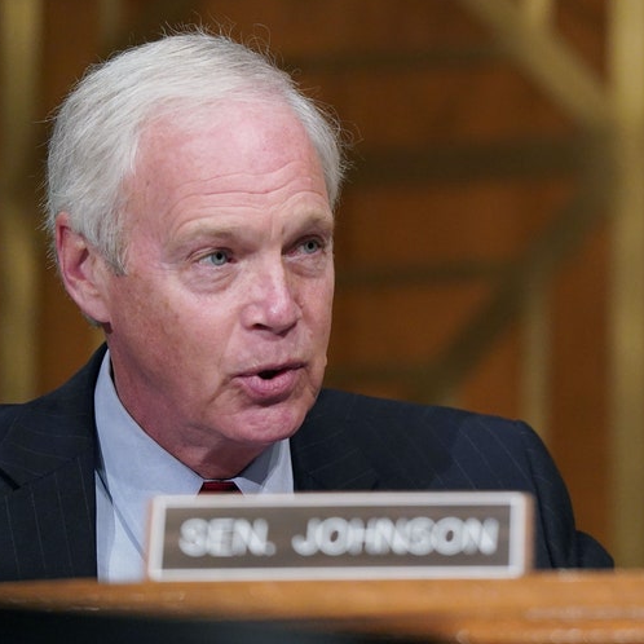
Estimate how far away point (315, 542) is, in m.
4.102
